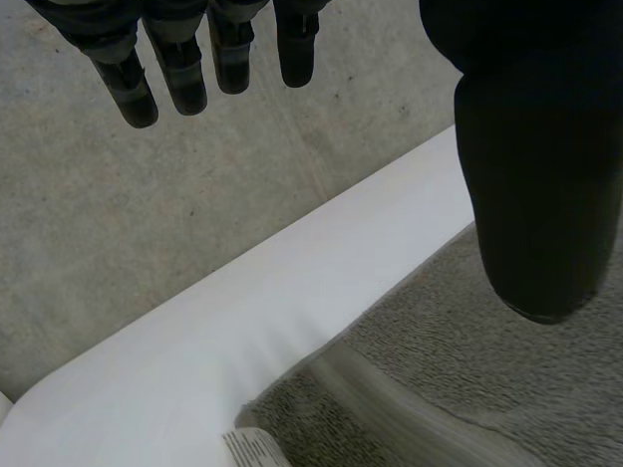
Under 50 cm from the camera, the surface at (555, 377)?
Yes
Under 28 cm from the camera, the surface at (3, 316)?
No
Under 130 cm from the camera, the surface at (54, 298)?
Yes
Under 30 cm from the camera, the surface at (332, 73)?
No
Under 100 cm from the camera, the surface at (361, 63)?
Yes
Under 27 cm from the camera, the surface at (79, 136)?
No
